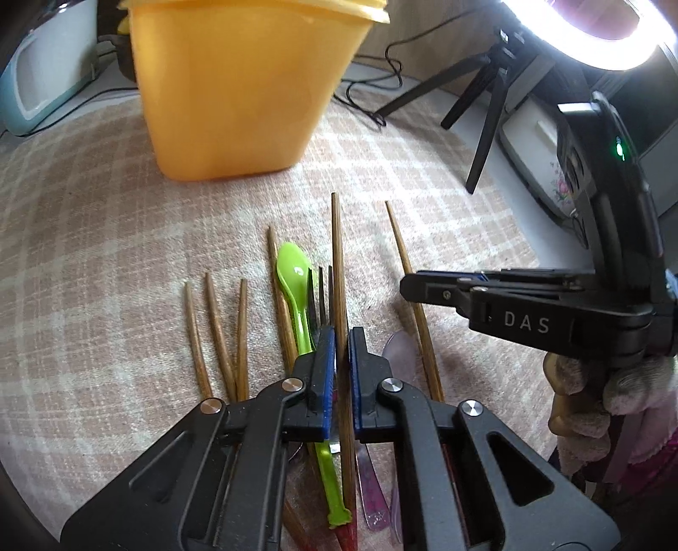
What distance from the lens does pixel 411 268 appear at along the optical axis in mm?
186

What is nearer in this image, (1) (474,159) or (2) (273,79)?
(2) (273,79)

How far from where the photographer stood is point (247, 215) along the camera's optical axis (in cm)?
16.3

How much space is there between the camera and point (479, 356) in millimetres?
184

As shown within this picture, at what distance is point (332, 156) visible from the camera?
21.5 cm

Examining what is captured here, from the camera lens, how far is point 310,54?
0.097 metres

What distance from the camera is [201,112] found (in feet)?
0.350

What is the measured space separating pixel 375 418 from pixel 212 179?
176mm

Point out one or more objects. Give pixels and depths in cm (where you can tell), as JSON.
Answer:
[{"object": "yellow tub", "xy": [237, 93], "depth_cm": 10.4}, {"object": "green plastic spoon", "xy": [293, 271], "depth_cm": 15.1}, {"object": "ring light", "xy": [593, 38]}, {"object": "long wooden chopstick", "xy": [337, 254]}, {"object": "dark fork", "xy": [321, 292], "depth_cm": 15.4}]

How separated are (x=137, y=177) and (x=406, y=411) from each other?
213mm

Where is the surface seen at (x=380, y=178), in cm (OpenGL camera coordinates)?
(3.7, 8.2, -22.6)

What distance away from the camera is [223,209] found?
6.21 inches

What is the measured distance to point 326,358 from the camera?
0.298 ft

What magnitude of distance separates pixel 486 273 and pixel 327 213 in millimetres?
118

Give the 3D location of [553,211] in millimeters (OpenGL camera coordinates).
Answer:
(431, 115, -390)

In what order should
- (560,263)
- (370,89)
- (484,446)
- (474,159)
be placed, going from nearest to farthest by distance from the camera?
1. (484,446)
2. (474,159)
3. (370,89)
4. (560,263)

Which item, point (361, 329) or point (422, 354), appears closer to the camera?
point (361, 329)

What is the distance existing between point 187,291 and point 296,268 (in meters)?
0.065
